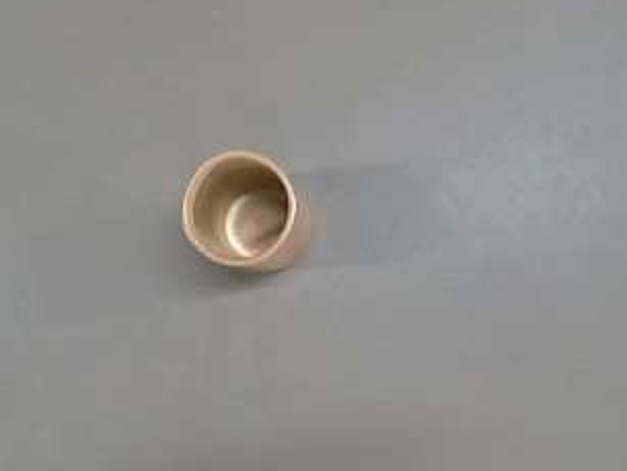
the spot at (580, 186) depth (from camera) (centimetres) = 66.3
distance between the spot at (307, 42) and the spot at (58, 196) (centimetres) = 25.3
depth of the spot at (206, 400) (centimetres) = 68.7
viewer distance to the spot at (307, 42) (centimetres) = 69.6
